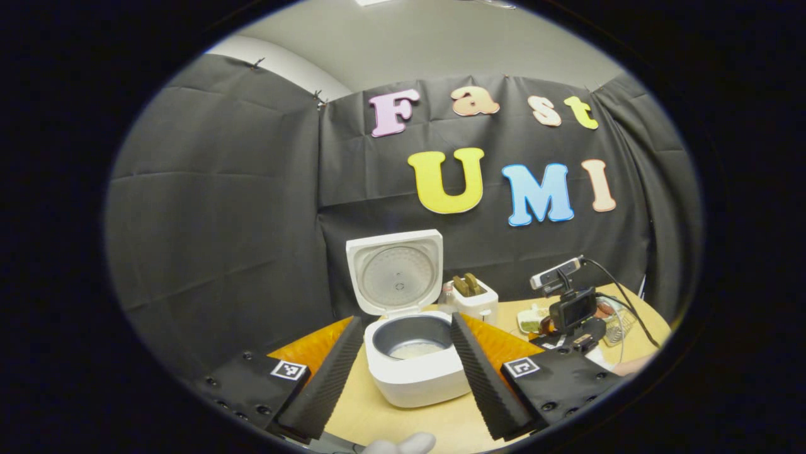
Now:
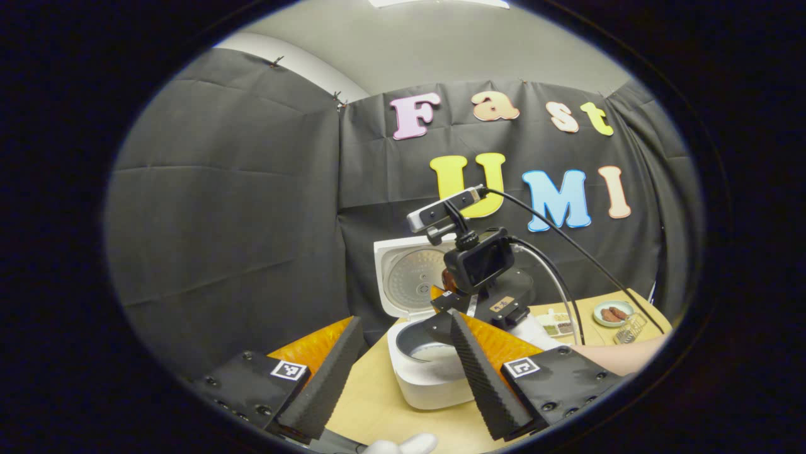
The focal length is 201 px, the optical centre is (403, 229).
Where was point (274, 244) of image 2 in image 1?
[256, 245]
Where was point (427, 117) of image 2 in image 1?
[405, 114]
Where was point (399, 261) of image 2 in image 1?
[372, 259]
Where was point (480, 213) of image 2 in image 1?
[458, 208]
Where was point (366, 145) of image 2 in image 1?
[345, 144]
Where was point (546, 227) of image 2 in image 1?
[528, 221]
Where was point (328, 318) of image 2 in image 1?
[314, 317]
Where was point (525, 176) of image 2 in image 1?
[505, 171]
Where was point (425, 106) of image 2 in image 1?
[404, 103]
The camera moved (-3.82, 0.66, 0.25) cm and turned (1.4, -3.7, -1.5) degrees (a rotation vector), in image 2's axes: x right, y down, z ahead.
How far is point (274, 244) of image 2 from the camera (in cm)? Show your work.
Match in image 1: (256, 245)
Lens distortion: too large to triangulate
Depth: about 69.3 cm
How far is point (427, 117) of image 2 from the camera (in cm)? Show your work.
Match in image 1: (405, 114)
Lens distortion: too large to triangulate
Depth: about 93.5 cm
